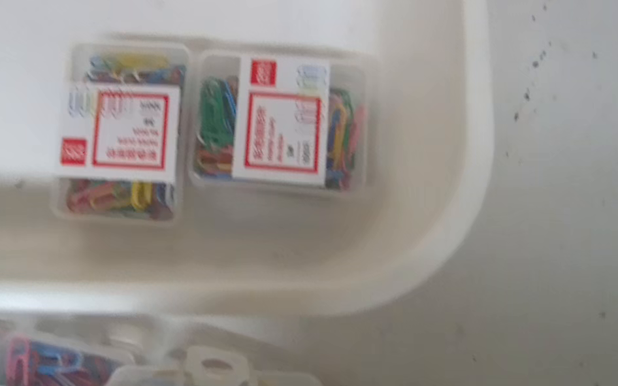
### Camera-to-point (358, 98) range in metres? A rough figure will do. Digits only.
0.20

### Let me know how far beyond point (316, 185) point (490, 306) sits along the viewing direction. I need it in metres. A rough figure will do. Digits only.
0.03

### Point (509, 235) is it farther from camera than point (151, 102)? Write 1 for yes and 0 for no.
1

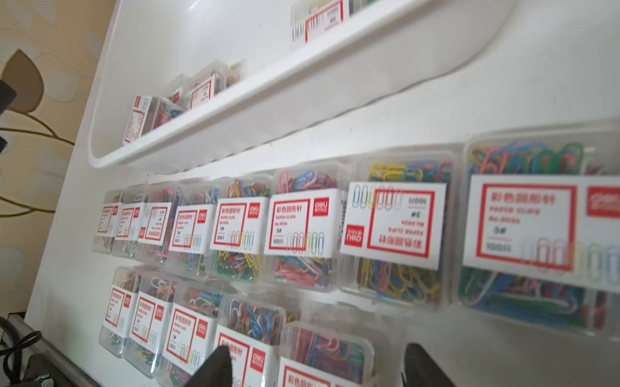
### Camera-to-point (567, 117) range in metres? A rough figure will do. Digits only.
0.12

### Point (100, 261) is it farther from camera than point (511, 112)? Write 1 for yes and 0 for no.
1

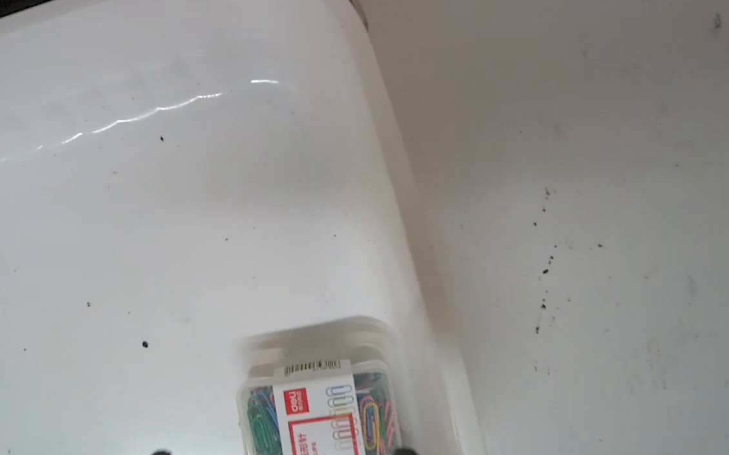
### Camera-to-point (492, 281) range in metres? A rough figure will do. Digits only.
0.23

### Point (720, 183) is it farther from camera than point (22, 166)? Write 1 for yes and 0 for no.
1

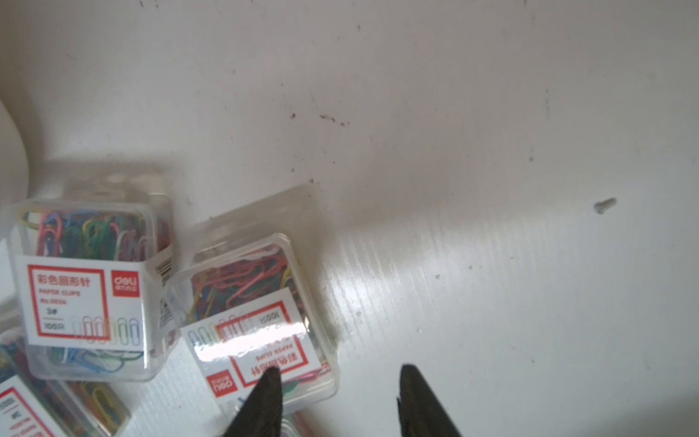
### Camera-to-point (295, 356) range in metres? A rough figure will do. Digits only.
0.13

